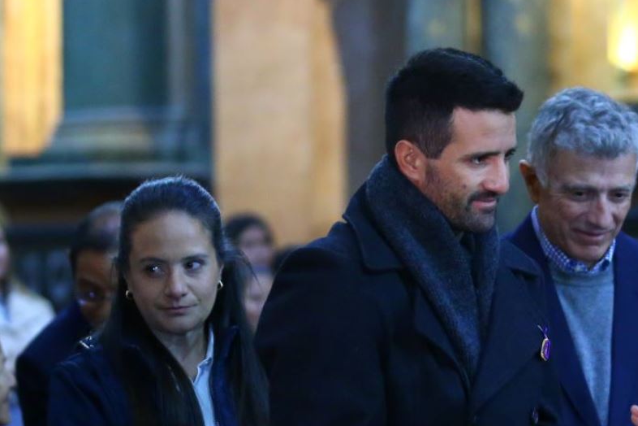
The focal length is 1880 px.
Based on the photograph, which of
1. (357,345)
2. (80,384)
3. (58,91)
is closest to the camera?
(357,345)

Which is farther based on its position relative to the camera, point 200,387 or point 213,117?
point 213,117

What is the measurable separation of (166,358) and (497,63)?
4.92 metres

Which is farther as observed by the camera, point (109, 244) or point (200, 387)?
point (109, 244)

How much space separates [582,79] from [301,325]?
5.82 m

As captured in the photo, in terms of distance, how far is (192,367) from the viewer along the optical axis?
4040mm

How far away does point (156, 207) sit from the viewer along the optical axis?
13.4 ft

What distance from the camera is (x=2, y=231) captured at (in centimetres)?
796

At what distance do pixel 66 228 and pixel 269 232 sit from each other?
261 cm

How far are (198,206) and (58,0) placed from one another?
762 cm

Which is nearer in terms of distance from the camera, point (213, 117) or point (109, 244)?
point (109, 244)

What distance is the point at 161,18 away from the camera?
1039cm

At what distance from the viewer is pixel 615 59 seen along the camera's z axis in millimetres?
8932

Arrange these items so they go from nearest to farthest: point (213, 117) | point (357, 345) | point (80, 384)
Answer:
point (357, 345)
point (80, 384)
point (213, 117)

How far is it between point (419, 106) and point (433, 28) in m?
5.63

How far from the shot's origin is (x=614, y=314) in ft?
13.1

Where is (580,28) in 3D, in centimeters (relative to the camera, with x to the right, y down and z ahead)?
(124, -88, 891)

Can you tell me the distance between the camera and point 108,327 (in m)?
4.03

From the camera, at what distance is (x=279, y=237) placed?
948 centimetres

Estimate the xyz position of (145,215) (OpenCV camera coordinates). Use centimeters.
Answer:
(-37, 1, 409)

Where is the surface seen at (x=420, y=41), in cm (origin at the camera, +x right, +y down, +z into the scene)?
(49, -82, 902)

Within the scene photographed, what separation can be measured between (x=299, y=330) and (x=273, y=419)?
175 mm

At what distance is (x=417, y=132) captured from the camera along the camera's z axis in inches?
133
